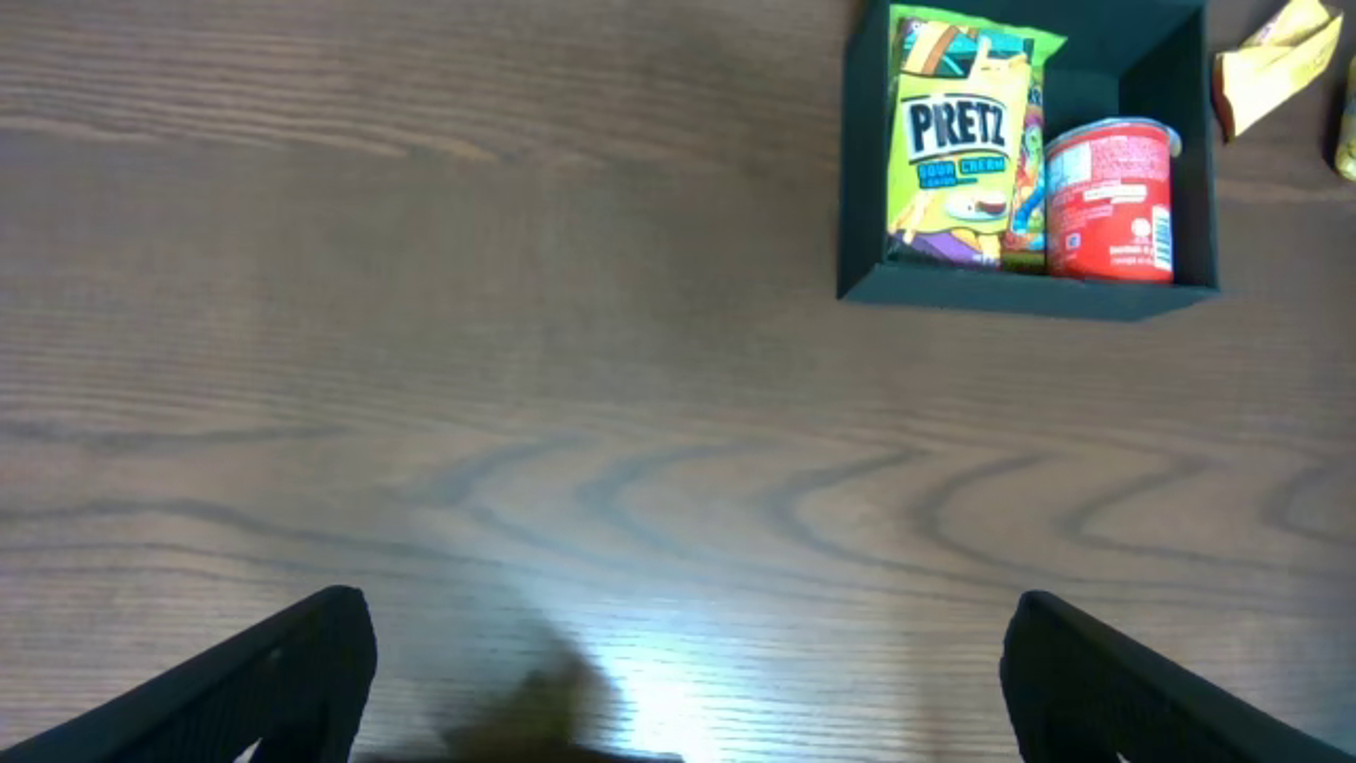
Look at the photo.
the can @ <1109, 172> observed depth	403 mm
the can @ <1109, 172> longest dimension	96 mm
